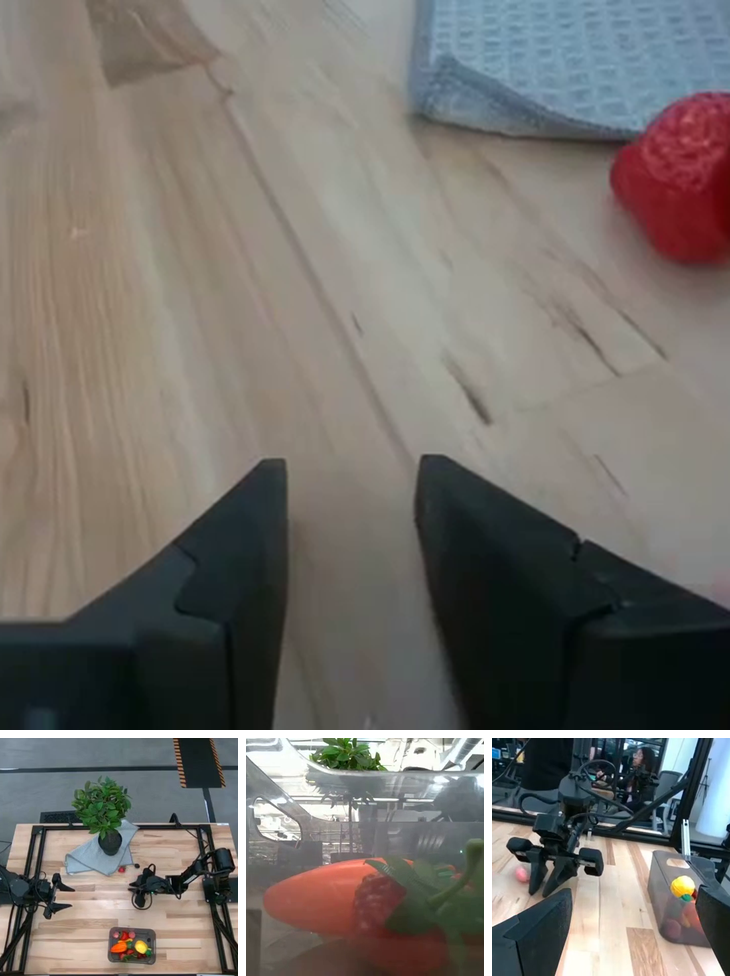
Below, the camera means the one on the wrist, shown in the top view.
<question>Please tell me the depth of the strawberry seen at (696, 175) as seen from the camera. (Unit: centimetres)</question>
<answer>12.7</answer>
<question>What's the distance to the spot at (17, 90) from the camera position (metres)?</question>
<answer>0.211</answer>
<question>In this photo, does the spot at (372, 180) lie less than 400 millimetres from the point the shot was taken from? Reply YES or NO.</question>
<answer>YES.</answer>
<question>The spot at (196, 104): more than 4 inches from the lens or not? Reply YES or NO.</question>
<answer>YES.</answer>
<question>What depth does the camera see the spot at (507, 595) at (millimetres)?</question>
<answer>73</answer>
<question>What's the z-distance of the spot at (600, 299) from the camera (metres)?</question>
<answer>0.140</answer>
